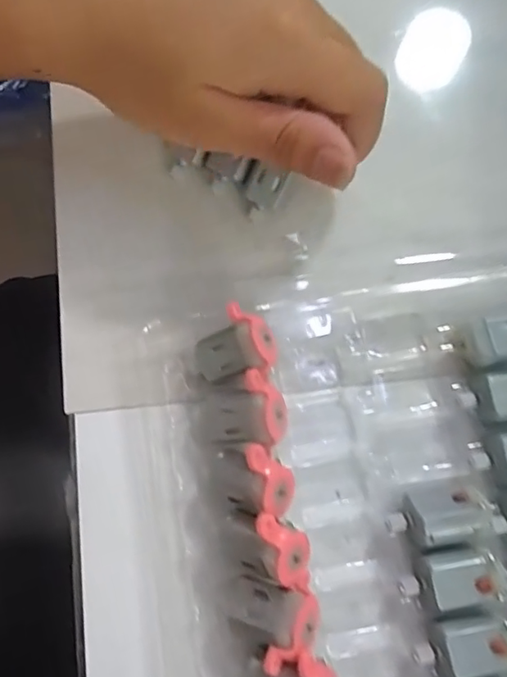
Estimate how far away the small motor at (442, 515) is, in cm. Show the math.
Edges: (401, 512), (495, 512)
Physical span ≈ 3.4 cm
Span in the image = 495 - 401 = 94 px
Focal length ≈ 540 px
Depth = focal length × physical span / span in the image = 540 × 3.4 / 94 = 19.5 cm
